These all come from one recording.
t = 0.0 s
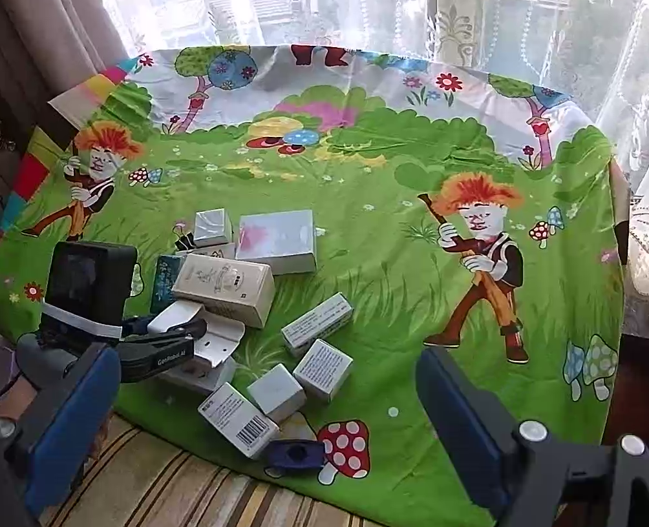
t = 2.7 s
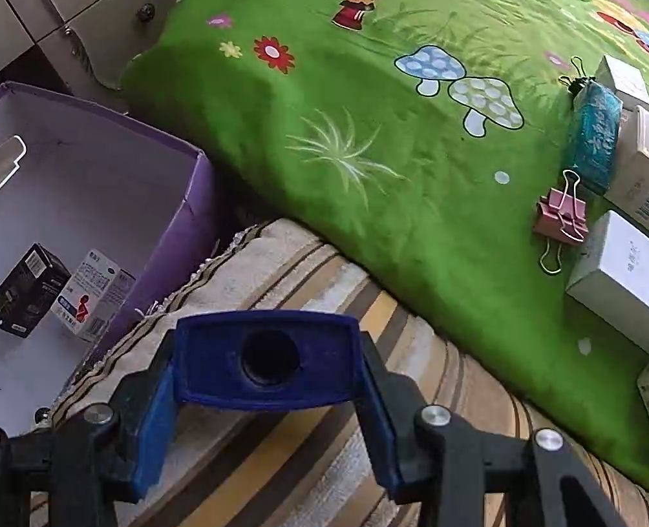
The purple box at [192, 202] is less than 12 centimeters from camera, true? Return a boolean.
False
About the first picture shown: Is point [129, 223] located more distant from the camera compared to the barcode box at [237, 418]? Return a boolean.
True
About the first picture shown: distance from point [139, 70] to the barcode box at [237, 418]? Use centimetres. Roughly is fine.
68 centimeters.
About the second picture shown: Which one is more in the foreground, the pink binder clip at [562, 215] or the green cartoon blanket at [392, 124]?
The pink binder clip.
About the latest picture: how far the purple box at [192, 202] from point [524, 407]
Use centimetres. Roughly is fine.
22 centimeters.
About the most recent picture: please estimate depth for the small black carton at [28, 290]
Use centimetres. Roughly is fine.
28 centimeters.
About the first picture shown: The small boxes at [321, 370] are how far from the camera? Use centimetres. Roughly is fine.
35 centimeters.
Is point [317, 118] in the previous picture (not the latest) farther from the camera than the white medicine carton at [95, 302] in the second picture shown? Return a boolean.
True
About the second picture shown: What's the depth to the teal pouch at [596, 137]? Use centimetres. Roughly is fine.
20 centimeters.
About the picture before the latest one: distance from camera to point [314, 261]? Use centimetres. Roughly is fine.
44 centimeters.
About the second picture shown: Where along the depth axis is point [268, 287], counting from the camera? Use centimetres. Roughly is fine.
17 centimeters.
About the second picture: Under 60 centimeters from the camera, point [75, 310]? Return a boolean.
True
